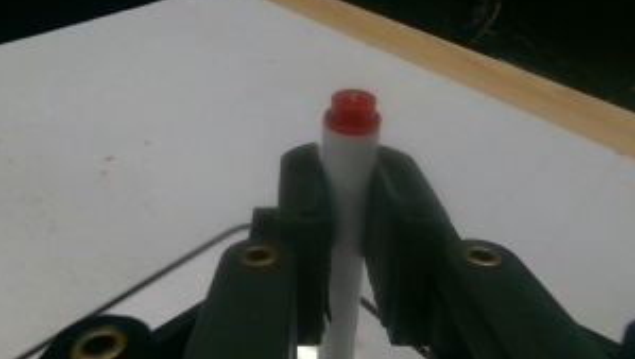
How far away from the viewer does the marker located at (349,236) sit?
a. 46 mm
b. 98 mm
b

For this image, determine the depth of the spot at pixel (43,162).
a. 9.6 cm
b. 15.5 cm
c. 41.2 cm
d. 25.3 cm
d

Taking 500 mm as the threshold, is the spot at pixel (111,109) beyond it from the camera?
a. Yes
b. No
b

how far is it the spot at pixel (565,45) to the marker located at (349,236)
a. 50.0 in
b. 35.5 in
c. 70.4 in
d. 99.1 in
c

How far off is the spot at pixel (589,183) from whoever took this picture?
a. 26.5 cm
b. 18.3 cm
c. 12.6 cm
a

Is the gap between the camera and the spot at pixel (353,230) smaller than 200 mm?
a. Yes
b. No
a

